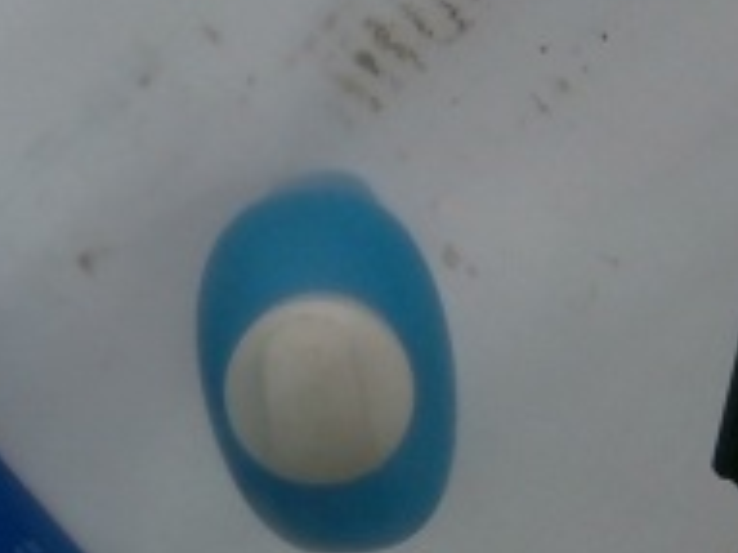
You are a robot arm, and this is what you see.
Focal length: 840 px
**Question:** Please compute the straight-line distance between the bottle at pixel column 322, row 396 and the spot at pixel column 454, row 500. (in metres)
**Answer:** Just about 0.219 m.

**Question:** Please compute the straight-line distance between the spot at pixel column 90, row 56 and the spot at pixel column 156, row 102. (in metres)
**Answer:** Just about 0.032 m.

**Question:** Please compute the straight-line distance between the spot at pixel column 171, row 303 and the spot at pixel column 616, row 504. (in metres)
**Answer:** Just about 0.192 m.

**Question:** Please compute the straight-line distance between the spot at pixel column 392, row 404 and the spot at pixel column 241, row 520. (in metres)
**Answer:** Just about 0.220 m.

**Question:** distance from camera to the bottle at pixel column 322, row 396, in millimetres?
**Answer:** Its depth is about 140 mm.

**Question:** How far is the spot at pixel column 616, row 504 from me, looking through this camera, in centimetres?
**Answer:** Roughly 34.7 cm.

